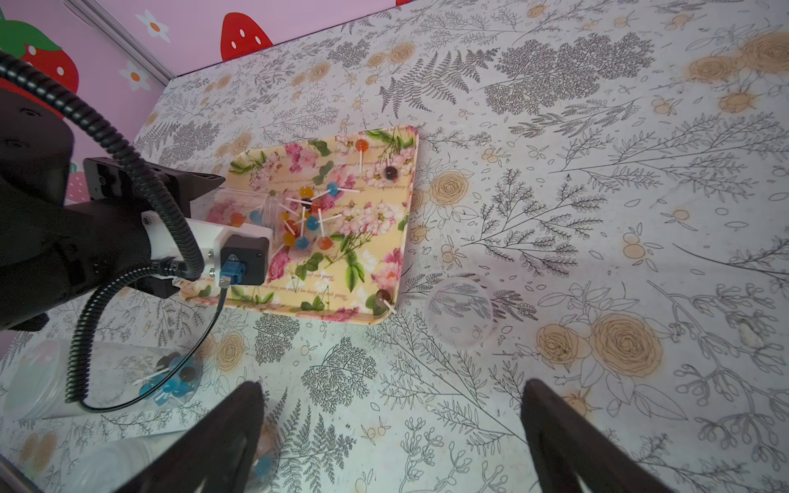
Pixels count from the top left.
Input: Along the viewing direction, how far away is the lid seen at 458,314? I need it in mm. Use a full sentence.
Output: The lid seen at 458,314 has a depth from the camera of 237 millimeters.
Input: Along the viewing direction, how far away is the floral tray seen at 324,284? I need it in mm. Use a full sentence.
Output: The floral tray seen at 324,284 has a depth from the camera of 292 millimeters.
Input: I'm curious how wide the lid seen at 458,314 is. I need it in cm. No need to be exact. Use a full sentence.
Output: From the image, the width of the lid seen at 458,314 is estimated at 6 centimeters.
